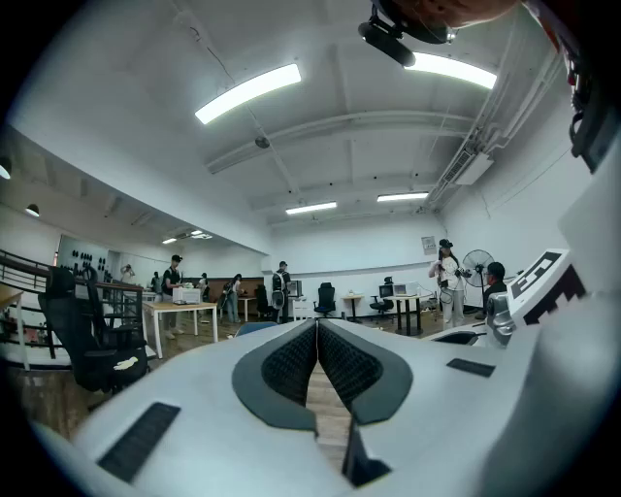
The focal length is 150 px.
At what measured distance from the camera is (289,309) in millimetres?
4122

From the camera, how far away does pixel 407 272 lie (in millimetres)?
3627

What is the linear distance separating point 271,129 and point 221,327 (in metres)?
4.240

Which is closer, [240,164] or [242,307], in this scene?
[240,164]

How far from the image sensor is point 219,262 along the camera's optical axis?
4984 mm

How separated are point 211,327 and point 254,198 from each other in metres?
3.422

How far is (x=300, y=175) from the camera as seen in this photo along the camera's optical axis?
2.891 m

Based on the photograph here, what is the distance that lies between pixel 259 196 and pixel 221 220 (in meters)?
1.247

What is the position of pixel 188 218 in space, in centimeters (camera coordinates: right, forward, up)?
(-201.1, 192.8, 47.5)

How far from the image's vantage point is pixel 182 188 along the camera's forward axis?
179.4cm

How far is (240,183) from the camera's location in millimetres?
2974

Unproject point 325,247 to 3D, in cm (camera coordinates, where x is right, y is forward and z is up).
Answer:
(36.2, 429.1, 3.5)

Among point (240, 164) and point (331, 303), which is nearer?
point (240, 164)

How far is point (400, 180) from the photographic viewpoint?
9.504 ft

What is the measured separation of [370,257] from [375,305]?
129.5cm

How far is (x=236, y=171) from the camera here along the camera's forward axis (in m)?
2.593

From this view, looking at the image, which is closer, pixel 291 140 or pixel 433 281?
pixel 291 140
